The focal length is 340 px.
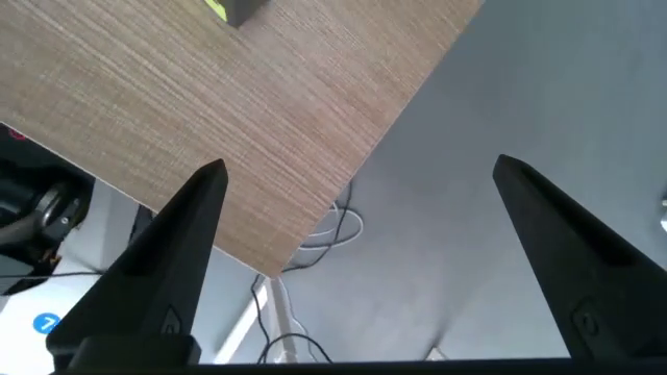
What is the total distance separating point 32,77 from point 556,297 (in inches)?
10.17

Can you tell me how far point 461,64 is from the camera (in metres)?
0.988

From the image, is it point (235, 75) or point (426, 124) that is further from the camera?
point (426, 124)

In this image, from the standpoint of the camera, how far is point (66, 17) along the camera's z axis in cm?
18.3

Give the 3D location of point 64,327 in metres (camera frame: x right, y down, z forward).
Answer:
(-0.050, 0.026, 0.062)

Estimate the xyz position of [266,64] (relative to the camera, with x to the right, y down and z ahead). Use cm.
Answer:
(-4.1, -7.7, 21.4)

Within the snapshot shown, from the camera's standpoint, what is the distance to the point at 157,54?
0.648 feet

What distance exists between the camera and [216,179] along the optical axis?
0.366 feet

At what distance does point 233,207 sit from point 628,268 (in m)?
0.202

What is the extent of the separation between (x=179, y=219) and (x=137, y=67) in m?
0.150

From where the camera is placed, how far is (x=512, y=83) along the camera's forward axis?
0.995 m

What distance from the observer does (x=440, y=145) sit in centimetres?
103.0

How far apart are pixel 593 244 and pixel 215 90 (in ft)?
0.658

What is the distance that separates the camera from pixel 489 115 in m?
1.016

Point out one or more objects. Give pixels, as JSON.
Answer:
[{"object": "dark bottle", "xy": [235, 8]}]

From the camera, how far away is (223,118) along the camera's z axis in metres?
0.214

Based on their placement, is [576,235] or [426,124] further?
[426,124]

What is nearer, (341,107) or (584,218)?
(584,218)
